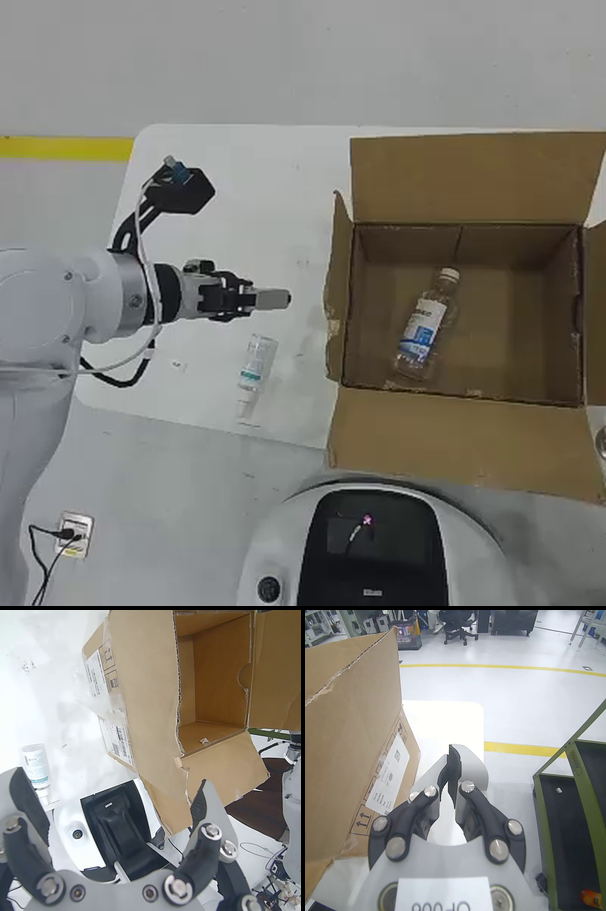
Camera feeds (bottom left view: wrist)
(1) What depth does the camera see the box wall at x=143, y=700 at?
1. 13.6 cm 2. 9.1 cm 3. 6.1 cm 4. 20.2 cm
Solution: 4. 20.2 cm
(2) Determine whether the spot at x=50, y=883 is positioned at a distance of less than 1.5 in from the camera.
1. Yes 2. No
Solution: 2. No
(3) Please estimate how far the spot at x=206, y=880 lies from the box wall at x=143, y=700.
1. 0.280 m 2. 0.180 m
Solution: 2. 0.180 m
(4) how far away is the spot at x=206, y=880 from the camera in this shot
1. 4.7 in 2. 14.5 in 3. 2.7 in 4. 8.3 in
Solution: 3. 2.7 in
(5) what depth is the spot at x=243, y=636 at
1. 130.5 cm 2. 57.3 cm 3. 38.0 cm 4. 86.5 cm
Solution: 3. 38.0 cm
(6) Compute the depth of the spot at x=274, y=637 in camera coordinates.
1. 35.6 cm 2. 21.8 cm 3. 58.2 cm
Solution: 1. 35.6 cm
